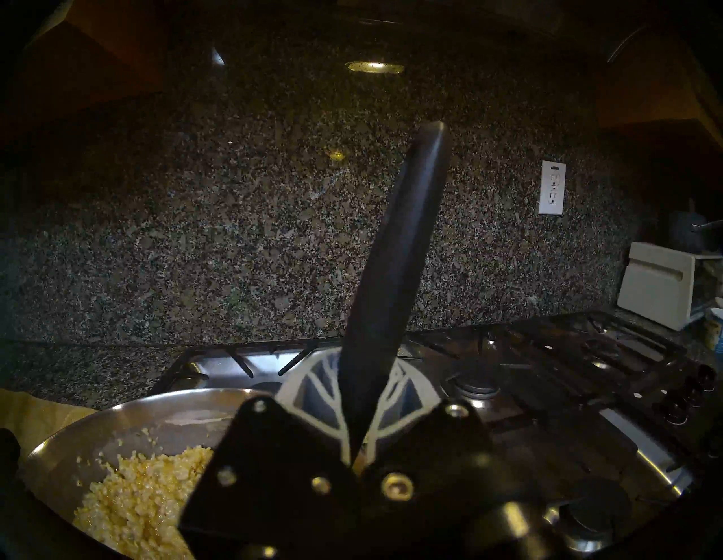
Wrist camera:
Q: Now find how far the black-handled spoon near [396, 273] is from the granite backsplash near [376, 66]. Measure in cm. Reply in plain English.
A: Straight-line distance, the granite backsplash near [376, 66] to the black-handled spoon near [396, 273]: 50.2 cm.
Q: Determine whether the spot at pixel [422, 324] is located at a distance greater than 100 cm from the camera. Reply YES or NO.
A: NO
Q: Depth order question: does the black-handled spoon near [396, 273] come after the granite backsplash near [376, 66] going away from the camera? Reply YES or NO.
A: NO
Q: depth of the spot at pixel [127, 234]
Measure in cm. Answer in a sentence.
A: From where the picture was taken, the spot at pixel [127, 234] is about 43.3 cm away.
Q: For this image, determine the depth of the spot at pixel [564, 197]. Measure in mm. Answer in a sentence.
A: The spot at pixel [564, 197] lies at roughly 557 mm from the camera.
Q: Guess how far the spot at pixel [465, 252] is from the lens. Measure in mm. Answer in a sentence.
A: From the lens, the spot at pixel [465, 252] is about 548 mm away.
